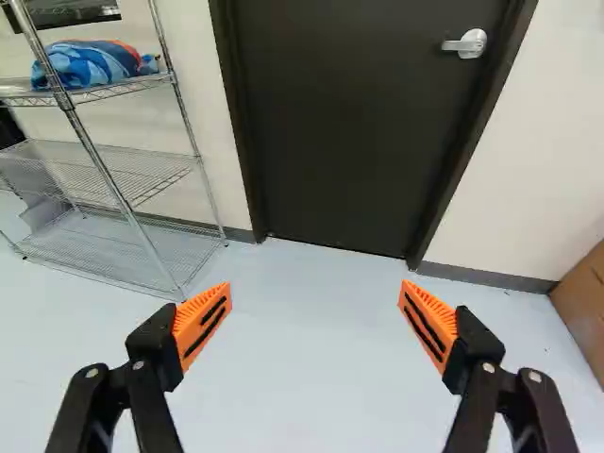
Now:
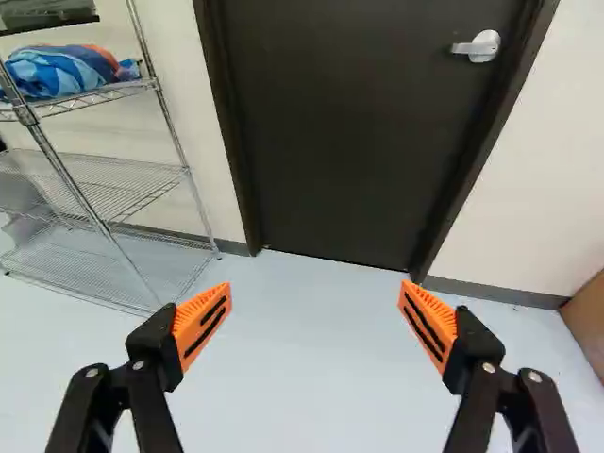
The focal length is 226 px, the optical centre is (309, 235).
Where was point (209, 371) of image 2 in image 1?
[218, 344]
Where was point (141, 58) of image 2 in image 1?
[159, 54]
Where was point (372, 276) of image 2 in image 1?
[370, 263]
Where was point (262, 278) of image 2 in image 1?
[267, 264]
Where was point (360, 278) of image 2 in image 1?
[360, 265]
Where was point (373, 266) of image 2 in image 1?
[372, 253]
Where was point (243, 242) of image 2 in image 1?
[250, 229]
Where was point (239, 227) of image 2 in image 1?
[245, 215]
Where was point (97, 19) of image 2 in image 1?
[119, 17]
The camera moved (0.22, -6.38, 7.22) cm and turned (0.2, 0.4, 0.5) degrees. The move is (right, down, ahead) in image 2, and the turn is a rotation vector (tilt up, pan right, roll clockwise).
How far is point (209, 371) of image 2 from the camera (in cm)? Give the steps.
Same point in image 1: (218, 344)
Lens distortion: small
With the camera's turn undone = (218, 344) rotated by (-0.2, -0.4, -0.5) degrees = (217, 346)
Shift in y = 346 - 371 = -25 px
Pixels from centre = 346 - 235 = 111 px
Depth = (focal length · move down - pixels from centre · move ahead) / shift = (226 · (-6.38) - 111 · 7.22) / (-25) = (-1441.88 - 801.42) / (-25) = -2243.3 / (-25) = 89.7 cm
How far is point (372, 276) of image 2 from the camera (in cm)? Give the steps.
Same point in image 1: (370, 263)
Lens distortion: small
With the camera's turn undone = (370, 263) rotated by (-0.2, -0.4, -0.5) degrees = (369, 263)
Shift in y = 263 - 276 = -13 px
Pixels from centre = 263 - 235 = 28 px
Depth = (focal length · move down - pixels from centre · move ahead) / shift = (226 · (-6.38) - 28 · 7.22) / (-13) = (-1441.88 - 202.16) / (-13) = -1644.04 / (-13) = 126.5 cm
